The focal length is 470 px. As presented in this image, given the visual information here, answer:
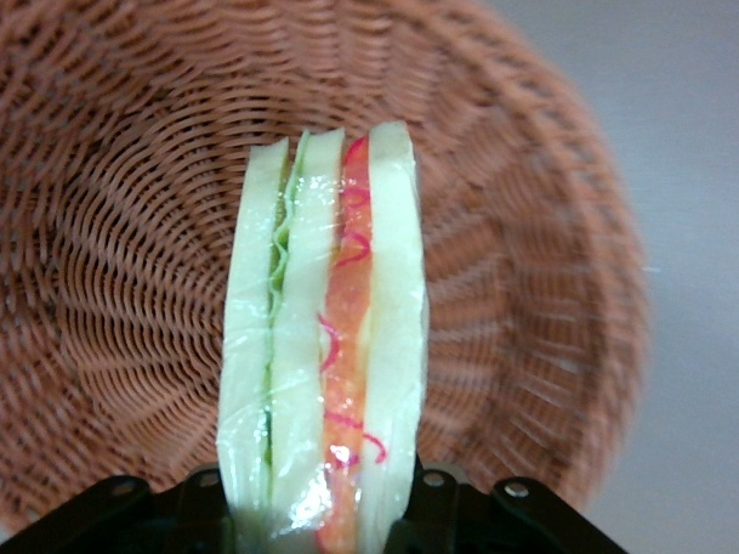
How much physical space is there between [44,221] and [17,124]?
0.045m

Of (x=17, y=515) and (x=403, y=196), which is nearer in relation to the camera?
(x=403, y=196)

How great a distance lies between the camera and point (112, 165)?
0.204 meters

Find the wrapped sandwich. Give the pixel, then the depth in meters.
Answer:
(329, 356), 0.107 meters

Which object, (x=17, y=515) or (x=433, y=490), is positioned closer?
(x=433, y=490)

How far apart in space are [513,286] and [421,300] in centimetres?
10.6

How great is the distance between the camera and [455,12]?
5.74 inches

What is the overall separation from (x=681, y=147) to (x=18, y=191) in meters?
0.281

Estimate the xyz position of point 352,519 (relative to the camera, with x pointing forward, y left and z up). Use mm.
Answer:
(101, 4, -53)

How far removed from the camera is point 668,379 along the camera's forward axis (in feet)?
0.767

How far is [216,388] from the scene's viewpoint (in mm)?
232

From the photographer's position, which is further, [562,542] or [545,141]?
[545,141]

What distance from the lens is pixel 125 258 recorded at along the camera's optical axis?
217 millimetres

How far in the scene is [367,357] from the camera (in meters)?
0.107

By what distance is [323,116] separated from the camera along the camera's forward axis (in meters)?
0.194

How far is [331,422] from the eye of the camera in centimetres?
10.4

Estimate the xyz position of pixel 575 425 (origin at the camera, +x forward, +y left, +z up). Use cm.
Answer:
(18.5, -8.3, -6.0)

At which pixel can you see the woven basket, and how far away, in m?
(115, 232), 0.213 m

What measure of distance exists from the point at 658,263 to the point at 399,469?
178mm
